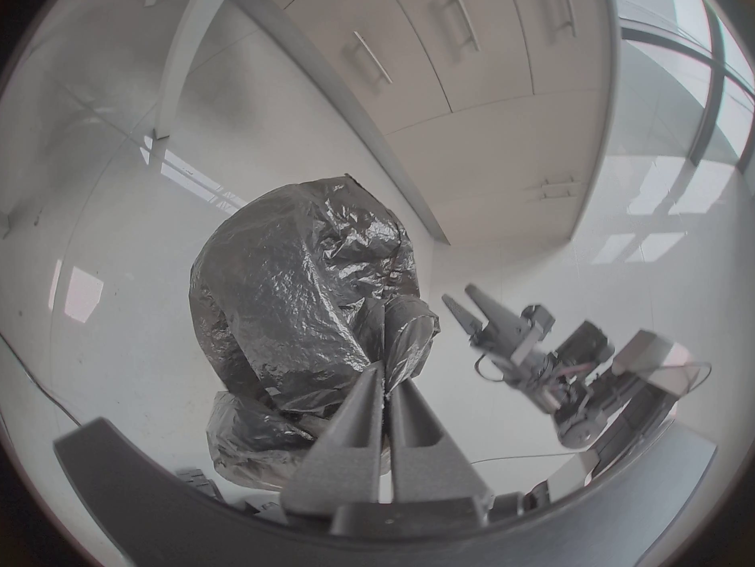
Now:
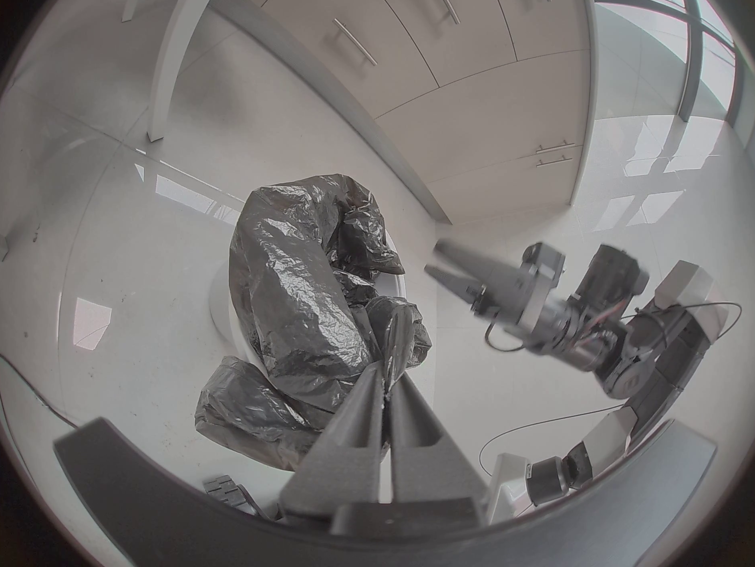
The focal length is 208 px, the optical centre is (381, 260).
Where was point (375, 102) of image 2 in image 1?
[386, 119]
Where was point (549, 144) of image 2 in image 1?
[555, 179]
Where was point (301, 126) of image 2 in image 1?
[310, 136]
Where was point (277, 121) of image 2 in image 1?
[287, 128]
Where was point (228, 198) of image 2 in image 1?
[228, 203]
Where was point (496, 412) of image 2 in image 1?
[472, 436]
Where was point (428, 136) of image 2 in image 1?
[436, 158]
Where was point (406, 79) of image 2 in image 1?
[420, 100]
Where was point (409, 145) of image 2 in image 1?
[416, 165]
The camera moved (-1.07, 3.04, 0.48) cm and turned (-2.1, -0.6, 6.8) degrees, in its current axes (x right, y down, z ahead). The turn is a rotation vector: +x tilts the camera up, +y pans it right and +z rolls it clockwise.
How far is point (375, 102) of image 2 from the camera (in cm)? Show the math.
In image 1: (386, 119)
Lens distortion: too large to triangulate
Depth: about 52.2 cm
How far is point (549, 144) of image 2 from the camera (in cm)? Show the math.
In image 1: (555, 179)
Lens distortion: too large to triangulate
Depth: about 54.6 cm
